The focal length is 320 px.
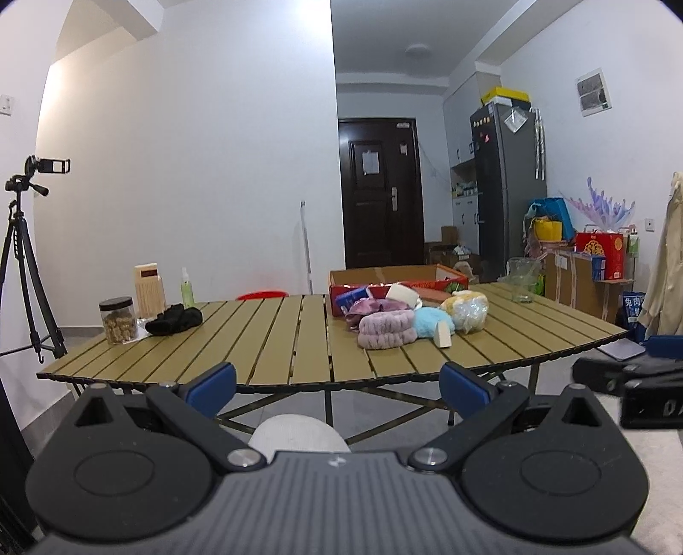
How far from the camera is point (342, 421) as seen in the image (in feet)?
3.783

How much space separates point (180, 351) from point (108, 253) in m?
2.021

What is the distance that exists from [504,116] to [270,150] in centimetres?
204.4

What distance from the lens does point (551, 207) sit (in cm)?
210.7

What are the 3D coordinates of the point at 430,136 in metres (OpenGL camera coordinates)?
(1.268, 2.088, -3.939)

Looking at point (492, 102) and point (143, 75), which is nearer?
point (143, 75)

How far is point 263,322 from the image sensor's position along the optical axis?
2.293 feet

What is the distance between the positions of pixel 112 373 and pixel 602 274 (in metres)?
2.127

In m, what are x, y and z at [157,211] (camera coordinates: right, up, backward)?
(-1.227, 0.513, -1.876)

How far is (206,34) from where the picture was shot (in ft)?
5.286

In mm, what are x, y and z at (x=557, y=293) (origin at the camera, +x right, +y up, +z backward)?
(1415, -38, -1714)

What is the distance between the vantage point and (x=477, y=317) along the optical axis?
519 millimetres

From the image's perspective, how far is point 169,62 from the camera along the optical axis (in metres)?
1.644

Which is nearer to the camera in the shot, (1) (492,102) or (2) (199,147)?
(2) (199,147)

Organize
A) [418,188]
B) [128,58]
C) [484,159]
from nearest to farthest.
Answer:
[128,58], [484,159], [418,188]

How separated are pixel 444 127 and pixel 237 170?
331.8 cm

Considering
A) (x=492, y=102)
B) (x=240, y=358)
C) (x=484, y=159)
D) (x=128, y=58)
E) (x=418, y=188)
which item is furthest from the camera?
(x=418, y=188)

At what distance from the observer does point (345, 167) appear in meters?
4.034

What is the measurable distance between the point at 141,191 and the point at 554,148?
10.999 ft

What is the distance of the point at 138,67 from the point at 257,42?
96.9cm

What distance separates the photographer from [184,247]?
1936 millimetres

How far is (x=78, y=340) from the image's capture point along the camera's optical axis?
195.0 cm

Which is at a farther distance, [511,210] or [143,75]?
[511,210]
